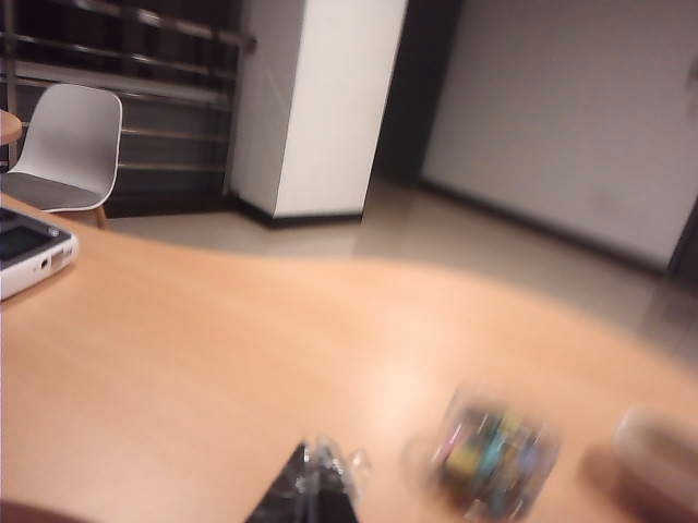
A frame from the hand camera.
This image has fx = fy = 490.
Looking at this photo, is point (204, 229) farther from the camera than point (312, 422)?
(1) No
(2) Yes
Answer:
(2) Yes
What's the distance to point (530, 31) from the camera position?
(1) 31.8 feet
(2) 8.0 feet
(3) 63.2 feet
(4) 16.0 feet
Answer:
(4) 16.0 feet
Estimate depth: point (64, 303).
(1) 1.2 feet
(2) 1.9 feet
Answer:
(2) 1.9 feet
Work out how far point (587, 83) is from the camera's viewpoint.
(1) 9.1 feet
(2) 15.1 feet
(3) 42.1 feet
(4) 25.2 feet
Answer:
(2) 15.1 feet
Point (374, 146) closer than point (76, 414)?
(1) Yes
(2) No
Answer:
(2) No
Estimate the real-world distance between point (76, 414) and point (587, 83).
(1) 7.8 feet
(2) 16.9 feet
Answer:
(2) 16.9 feet
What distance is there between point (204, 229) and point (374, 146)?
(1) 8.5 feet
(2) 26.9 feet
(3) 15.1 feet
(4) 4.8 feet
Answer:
(4) 4.8 feet
